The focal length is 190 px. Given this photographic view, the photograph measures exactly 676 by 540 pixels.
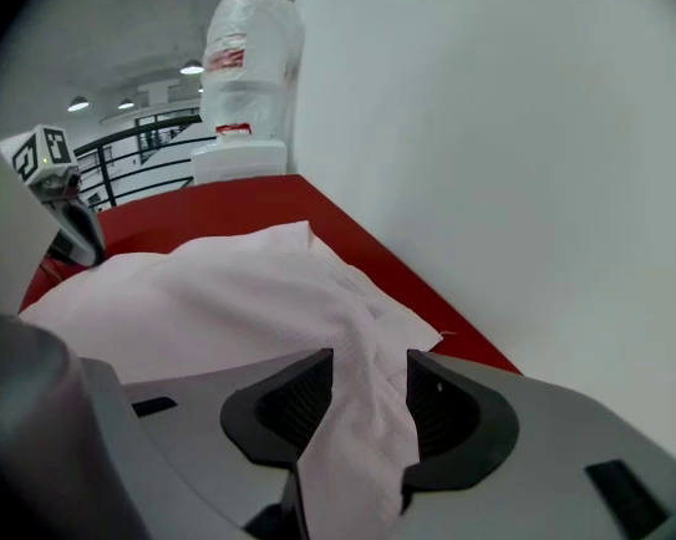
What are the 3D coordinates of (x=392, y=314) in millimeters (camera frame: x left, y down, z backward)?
(-50, 42, -168)

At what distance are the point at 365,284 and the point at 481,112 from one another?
204 mm

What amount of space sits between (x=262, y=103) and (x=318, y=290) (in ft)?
1.89

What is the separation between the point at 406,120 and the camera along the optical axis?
177 millimetres

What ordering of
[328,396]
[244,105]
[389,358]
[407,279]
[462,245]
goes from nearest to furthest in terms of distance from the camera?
[328,396] < [389,358] < [462,245] < [407,279] < [244,105]

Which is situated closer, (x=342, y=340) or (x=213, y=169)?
(x=342, y=340)

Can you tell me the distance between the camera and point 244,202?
35.5 centimetres

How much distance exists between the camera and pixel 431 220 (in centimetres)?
19.1

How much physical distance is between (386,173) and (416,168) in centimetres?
5.2

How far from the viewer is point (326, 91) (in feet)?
0.99

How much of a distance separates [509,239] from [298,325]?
0.634 feet

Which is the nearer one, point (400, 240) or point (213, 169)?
point (400, 240)

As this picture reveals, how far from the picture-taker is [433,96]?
135 millimetres

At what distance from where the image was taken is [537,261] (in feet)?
0.34

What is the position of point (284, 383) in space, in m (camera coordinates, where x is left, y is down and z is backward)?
(0.023, 0.046, -0.070)

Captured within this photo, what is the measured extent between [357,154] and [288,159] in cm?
34.9

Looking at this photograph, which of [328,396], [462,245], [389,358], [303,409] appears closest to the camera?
[303,409]

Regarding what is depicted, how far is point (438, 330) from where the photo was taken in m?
0.17

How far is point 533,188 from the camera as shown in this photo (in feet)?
0.30

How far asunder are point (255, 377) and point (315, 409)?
39mm

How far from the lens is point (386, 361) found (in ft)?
0.43

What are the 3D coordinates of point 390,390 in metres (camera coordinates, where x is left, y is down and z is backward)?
(-0.034, 0.084, -0.115)

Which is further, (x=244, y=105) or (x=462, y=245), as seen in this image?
(x=244, y=105)
